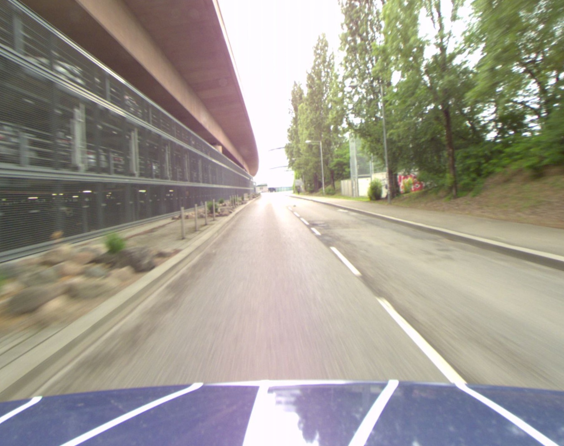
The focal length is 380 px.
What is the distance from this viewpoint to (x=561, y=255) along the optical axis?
25.7ft

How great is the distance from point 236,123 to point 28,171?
42.3 meters

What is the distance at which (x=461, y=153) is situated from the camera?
2205 cm

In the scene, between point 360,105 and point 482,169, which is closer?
point 482,169

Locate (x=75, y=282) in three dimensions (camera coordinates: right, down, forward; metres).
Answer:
(-3.66, 1.03, 6.64)

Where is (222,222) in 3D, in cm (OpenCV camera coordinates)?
(-266, -7, 1670)

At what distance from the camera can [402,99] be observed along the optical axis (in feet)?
71.6

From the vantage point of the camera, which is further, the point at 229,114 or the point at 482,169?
the point at 229,114

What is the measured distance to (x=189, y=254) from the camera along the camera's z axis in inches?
351

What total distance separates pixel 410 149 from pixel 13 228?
2529 cm

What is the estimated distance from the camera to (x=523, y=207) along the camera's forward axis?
15.5 meters

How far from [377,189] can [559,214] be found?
19.4 m

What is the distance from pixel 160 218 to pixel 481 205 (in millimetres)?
15573

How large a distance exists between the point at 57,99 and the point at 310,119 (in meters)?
50.6

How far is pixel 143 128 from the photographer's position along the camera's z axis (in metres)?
16.5

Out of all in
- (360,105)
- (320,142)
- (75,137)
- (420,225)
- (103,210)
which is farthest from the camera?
(320,142)

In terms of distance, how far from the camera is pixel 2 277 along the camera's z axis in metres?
6.27

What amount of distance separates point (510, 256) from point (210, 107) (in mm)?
35168

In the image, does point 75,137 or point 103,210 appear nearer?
point 75,137

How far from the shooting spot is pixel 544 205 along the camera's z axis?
47.8 feet

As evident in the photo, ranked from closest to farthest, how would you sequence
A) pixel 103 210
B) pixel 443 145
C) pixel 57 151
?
pixel 57 151, pixel 103 210, pixel 443 145

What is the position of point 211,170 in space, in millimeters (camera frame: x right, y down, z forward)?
(-6742, -4971, 34943)

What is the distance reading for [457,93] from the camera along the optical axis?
2042cm
